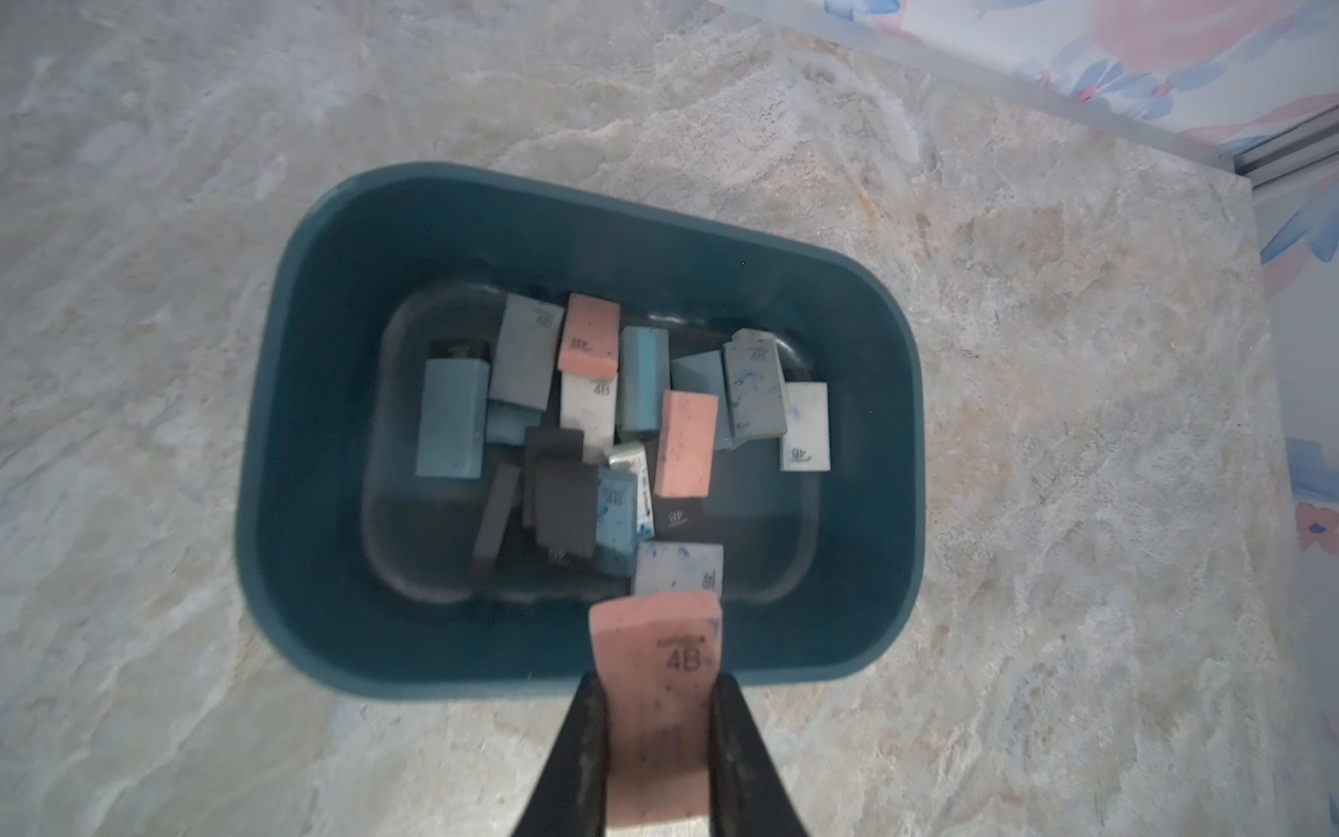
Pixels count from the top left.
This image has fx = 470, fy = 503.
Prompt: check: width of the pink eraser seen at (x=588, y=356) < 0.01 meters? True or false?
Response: false

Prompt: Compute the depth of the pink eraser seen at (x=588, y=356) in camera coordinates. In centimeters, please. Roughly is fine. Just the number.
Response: 20

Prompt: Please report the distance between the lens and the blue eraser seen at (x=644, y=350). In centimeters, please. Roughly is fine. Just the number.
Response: 21

